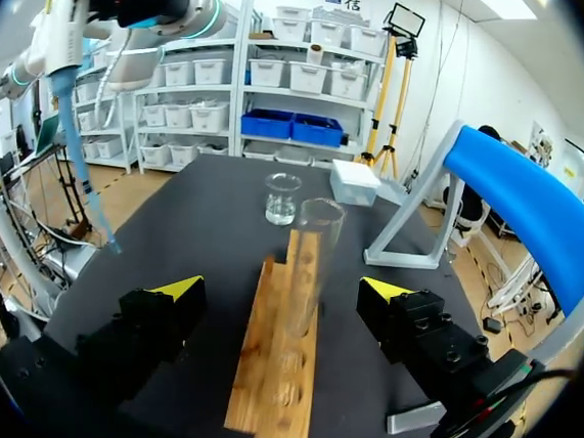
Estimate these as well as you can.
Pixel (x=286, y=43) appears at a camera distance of 1.255 m.
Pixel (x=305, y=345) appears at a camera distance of 0.156 m.
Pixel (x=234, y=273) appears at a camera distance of 0.310 m.
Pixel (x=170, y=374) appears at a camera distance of 0.168 m.
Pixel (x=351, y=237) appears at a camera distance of 0.415 m.
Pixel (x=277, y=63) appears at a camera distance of 1.379 m.
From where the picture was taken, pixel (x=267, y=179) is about 0.393 m away.
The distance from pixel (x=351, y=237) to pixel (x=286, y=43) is 1.621 m.
